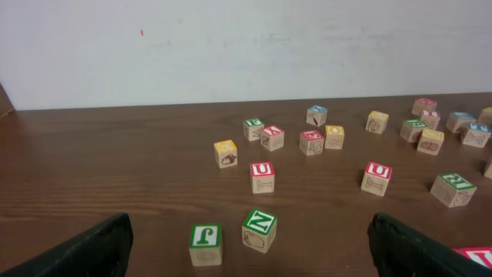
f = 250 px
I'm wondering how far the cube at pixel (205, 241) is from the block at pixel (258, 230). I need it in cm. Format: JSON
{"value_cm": 5.4}

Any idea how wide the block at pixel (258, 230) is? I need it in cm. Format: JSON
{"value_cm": 3.6}

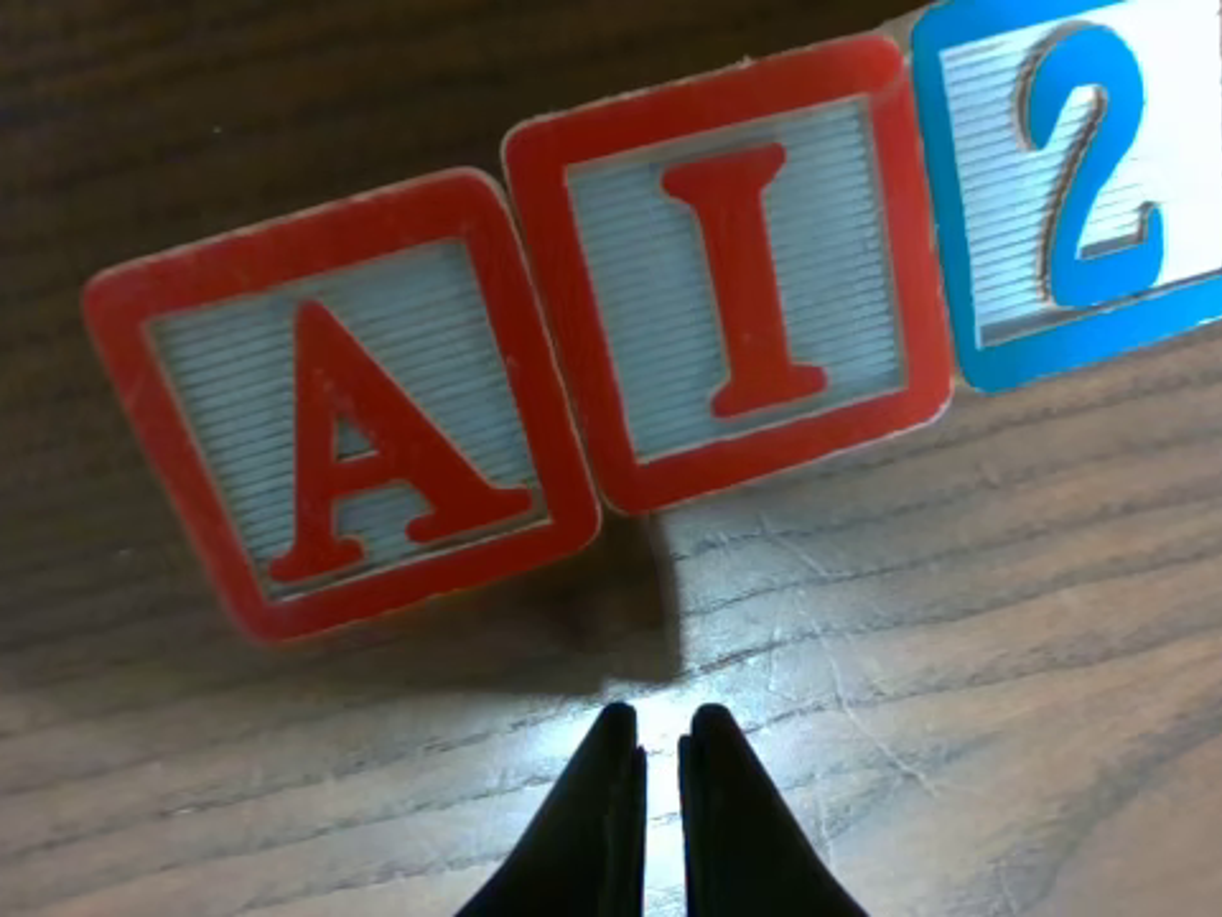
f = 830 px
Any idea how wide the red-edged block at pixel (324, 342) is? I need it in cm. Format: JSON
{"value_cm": 2.9}

